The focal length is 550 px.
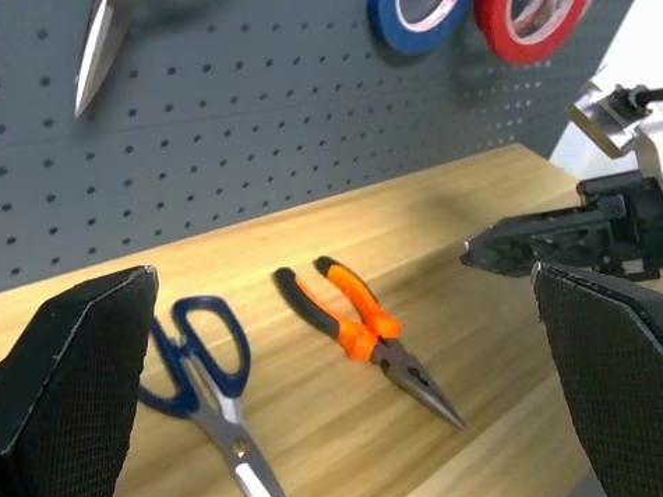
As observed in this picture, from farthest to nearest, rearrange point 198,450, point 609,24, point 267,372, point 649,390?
point 609,24
point 267,372
point 198,450
point 649,390

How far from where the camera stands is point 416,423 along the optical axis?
34.8cm

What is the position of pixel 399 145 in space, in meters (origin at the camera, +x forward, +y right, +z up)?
(0.537, 0.065, 0.100)

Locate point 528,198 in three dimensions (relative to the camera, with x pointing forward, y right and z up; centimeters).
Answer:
(60.9, 21.2, 5.4)

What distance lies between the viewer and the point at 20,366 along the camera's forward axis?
65mm

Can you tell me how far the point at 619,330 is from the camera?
0.08m

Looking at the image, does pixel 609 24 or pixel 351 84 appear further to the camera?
pixel 609 24

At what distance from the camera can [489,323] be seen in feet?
1.43

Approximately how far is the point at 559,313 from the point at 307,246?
1.178 ft

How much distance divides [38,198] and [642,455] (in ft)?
1.07

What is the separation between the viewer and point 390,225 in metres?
0.51

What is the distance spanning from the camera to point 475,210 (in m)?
0.56

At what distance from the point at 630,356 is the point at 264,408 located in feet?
0.91

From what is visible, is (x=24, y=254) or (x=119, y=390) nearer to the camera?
(x=119, y=390)

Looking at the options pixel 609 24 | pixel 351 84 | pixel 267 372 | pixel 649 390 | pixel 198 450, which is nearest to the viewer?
pixel 649 390

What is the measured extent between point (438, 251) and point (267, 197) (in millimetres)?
161

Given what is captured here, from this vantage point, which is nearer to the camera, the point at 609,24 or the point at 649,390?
the point at 649,390

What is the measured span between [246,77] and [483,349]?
258 mm

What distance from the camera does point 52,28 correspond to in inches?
10.17

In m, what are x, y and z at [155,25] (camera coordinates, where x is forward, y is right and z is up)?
(0.294, -0.097, 0.124)

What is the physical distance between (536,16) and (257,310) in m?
0.37

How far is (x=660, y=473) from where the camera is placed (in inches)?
2.83

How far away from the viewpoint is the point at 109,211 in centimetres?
35.3
